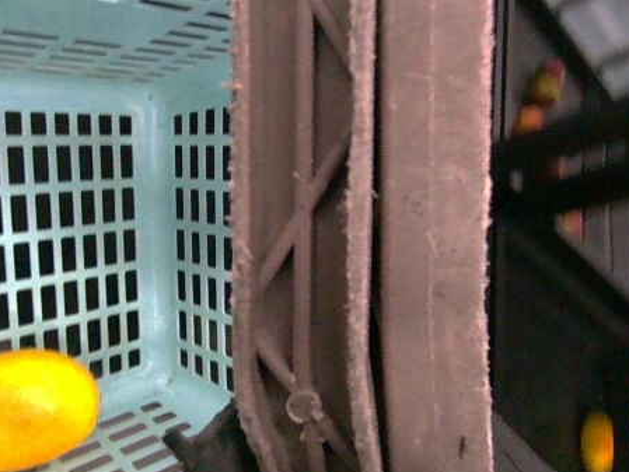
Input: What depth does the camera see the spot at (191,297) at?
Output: Roughly 36.7 centimeters.
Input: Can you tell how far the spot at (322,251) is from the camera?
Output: 7.7 centimeters or so.
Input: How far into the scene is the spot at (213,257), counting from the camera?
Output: It's about 34.6 centimeters away.
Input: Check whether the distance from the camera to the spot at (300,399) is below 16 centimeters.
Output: yes
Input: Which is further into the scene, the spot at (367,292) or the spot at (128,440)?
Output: Looks like the spot at (128,440).
